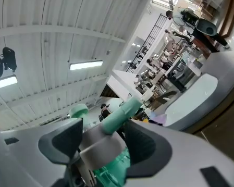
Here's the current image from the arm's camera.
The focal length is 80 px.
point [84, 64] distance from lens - 2.05 m.
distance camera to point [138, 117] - 3.93 m.
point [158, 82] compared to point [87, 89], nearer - Point [158, 82].
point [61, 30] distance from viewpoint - 0.99 m.
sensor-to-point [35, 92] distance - 1.66 m.
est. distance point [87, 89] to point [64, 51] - 2.70 m.
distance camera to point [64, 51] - 1.55 m.
